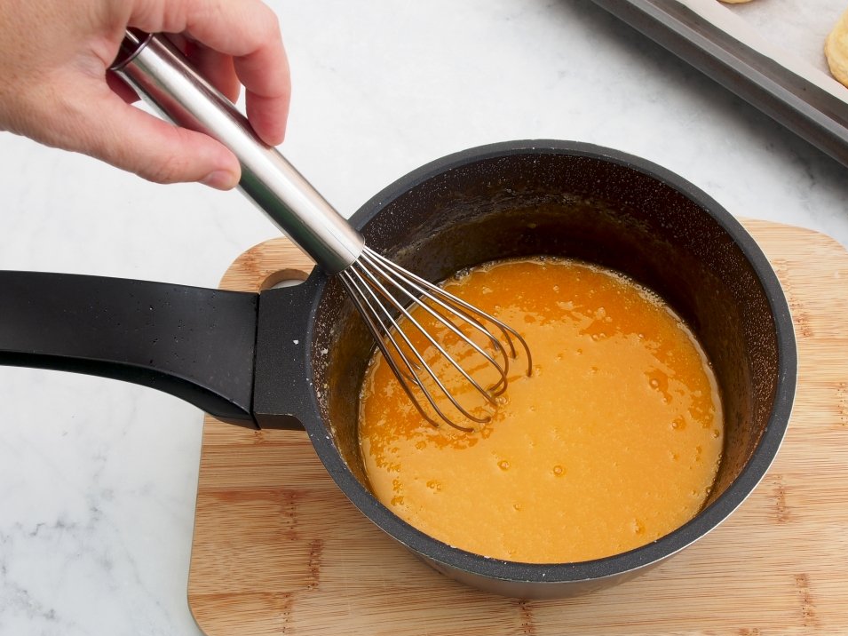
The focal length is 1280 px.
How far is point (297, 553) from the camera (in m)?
0.487
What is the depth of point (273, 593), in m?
0.481
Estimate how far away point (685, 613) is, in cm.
48.0
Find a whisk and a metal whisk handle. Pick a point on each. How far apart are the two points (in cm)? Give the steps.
Whisk: pixel (344, 252), depth ≈ 42.7 cm
Metal whisk handle: pixel (247, 147), depth ≈ 39.7 cm
Gap in the image plane ≈ 3.9 cm
Depth gap = 42.7 − 39.7 = 3.0 cm
Straight-line distance = √(gap in the image plane² + depth gap²) = √(3.9² + 3.0²) = 4.9 cm
